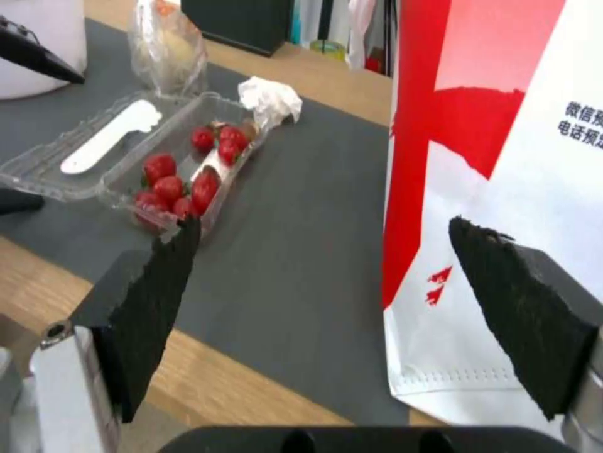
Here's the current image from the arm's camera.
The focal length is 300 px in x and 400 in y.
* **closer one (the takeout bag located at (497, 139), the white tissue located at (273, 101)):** the takeout bag
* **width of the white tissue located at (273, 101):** 7cm
